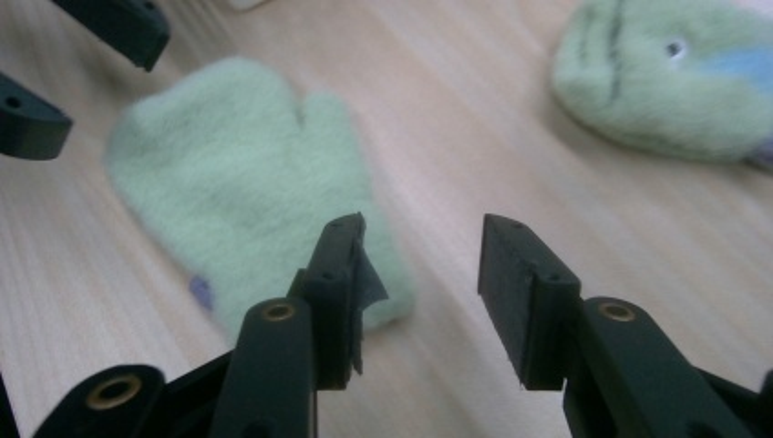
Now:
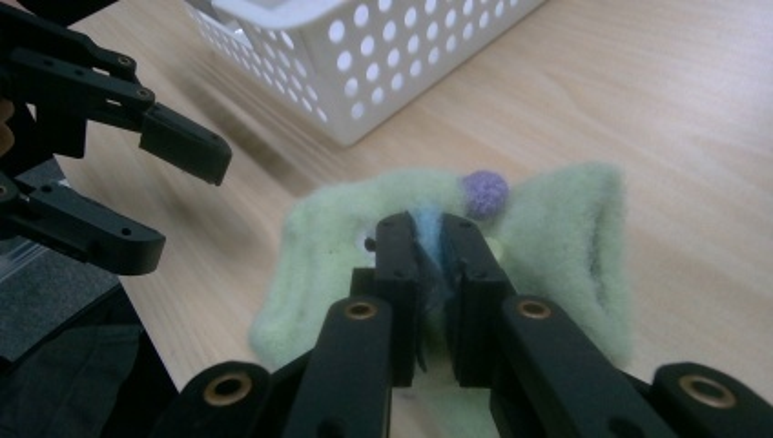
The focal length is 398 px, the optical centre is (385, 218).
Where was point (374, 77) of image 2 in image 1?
out of view
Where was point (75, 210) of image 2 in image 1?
moved
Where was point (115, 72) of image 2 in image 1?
moved
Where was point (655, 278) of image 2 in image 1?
hidden
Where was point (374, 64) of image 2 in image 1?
out of view
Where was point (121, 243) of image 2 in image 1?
moved
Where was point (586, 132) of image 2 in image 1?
[516, 47]
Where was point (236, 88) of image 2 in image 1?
out of view
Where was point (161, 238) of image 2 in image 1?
moved
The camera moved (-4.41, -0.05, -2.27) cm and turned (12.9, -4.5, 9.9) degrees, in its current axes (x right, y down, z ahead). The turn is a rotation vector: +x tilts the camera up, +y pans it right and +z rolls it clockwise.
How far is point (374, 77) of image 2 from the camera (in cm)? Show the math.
In image 1: out of view, so can't triangulate
Depth by eye ≈ 21.2 cm
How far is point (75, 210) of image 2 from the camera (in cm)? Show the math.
In image 1: it moved, so can't triangulate
Depth by eye ≈ 13.1 cm
